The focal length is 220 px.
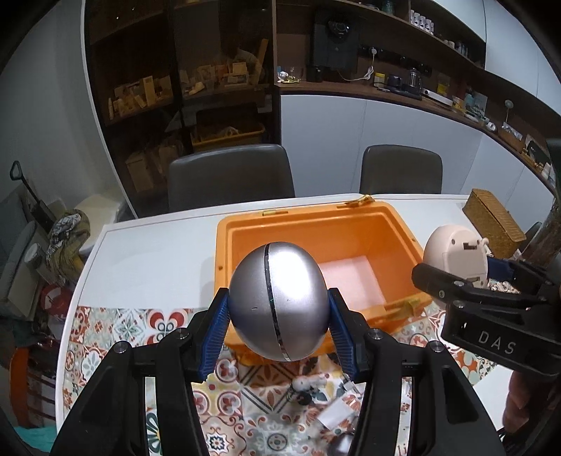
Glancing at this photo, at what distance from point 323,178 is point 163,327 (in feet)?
3.046

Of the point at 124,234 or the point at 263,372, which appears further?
the point at 124,234

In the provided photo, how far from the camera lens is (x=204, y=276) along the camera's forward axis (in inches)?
16.55

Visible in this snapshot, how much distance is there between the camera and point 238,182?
0.610 m

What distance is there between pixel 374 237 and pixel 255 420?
37.6 cm

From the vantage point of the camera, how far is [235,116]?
3.632 ft

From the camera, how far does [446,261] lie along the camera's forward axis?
4.51 inches

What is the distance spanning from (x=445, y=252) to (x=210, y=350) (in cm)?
15.3

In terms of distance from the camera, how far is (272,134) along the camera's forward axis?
3.052 ft

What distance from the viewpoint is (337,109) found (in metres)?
0.776

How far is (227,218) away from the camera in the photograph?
32.2 cm

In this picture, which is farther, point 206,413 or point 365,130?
point 365,130

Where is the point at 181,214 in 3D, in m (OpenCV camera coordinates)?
(-0.269, -0.068, 0.557)

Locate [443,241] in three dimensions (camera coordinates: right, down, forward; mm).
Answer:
(118, 2, 122)

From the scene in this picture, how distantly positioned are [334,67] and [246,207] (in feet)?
3.304

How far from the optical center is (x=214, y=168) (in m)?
0.581

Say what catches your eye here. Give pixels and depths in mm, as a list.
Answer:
- orange bin (224, 256): 272 mm
- silver egg (279, 302): 93 mm

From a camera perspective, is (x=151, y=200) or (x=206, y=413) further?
(x=151, y=200)
